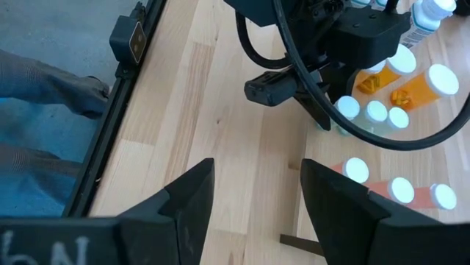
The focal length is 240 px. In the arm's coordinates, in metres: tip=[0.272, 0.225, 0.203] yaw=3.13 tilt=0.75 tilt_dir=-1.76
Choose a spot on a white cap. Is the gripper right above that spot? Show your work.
White cap: at (441, 77)
Where the gripper would land: (213, 208)
Offset right in the picture ≈ 0.284 m
Offset up in the picture ≈ 0.159 m
Picture right, in the arm's axes = (cos(yaw), sin(yaw)) = (cos(3.13), sin(3.13)) = (-1.000, 0.012)
Picture up, in the arm's axes = (-sin(yaw), cos(yaw)) = (-0.012, -1.000)
Move = offset right * picture right + offset up * picture up = 0.284 * (-1.000, 0.012) + 0.159 * (-0.012, -1.000) = (-0.286, -0.156) m
New position = tip + move = (0.272, 0.225) + (-0.286, -0.156) = (-0.014, 0.069) m
Distance to move = sqrt((-0.286)^2 + (-0.156)^2) = 0.326 m
Lined up (within 0.02 m)? 0.326 >= 0.02, so no
